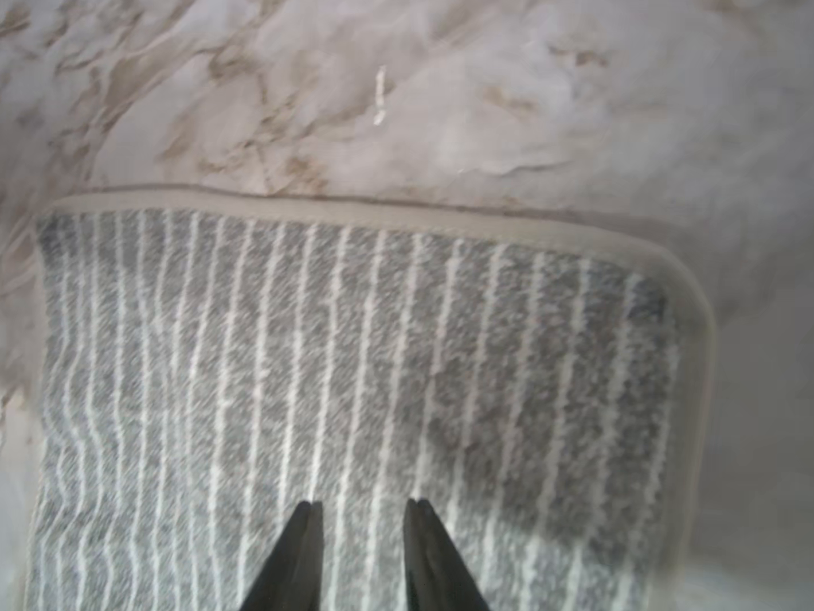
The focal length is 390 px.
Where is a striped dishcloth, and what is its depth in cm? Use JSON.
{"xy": [360, 375], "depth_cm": 13.3}
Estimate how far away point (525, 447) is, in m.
0.12
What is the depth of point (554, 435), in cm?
11.3
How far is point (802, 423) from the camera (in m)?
0.09
